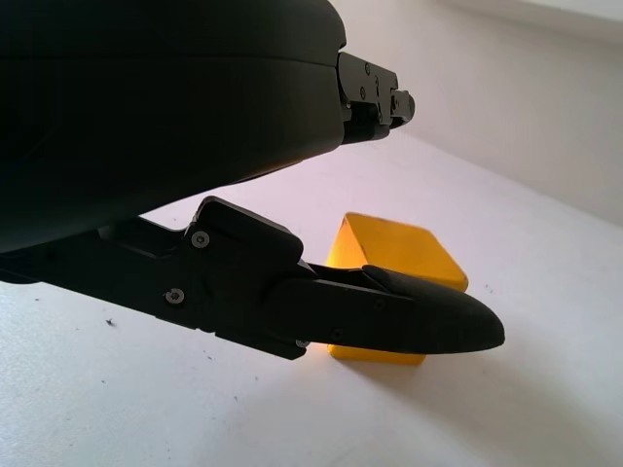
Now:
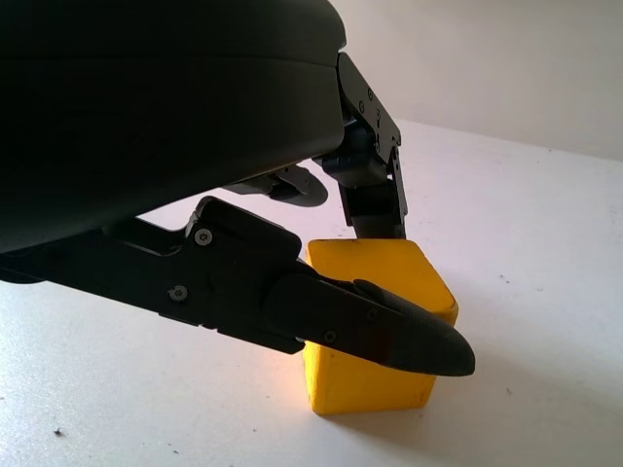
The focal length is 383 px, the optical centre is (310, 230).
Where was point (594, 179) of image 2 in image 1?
[574, 227]
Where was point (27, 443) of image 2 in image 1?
[84, 325]
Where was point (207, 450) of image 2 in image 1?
[236, 362]
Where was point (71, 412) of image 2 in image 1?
[119, 310]
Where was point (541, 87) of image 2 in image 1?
[544, 137]
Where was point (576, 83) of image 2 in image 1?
[575, 140]
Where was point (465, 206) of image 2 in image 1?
[462, 224]
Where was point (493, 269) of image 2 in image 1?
[480, 279]
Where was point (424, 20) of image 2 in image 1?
[454, 53]
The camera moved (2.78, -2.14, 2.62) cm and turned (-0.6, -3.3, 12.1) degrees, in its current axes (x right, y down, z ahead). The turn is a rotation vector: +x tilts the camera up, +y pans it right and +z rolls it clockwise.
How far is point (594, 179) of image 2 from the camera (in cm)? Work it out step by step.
Same point in image 1: (574, 227)
Lens distortion: small
With the camera's turn undone = (574, 227) rotated by (0.6, 3.3, -12.1) degrees = (601, 163)
Disparity in y = 163 - 179 = -16 px
Pixels from centre = 163 - 230 = -67 px
Depth = (focal length * move down - pixels from centre * move ahead) / disparity = (383 * (-2.14) - (-67) * 2.62) / (-16) = (-819.62 - (-175.54)) / (-16) = -644.08 / (-16) = 40.3 cm
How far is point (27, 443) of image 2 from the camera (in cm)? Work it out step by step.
Same point in image 1: (84, 325)
Lens distortion: small
With the camera's turn undone = (84, 325) rotated by (0.6, 3.3, -12.1) degrees = (137, 359)
Disparity in x = 137 - 27 = 110 px
Pixels from centre = 137 - 310 = -173 px
Depth = (focal length * move right - pixels from centre * move ahead) / disparity = (383 * 2.78 - (-173) * 2.62) / 110 = (1064.74 - (-453.26)) / 110 = 1518 / 110 = 13.8 cm
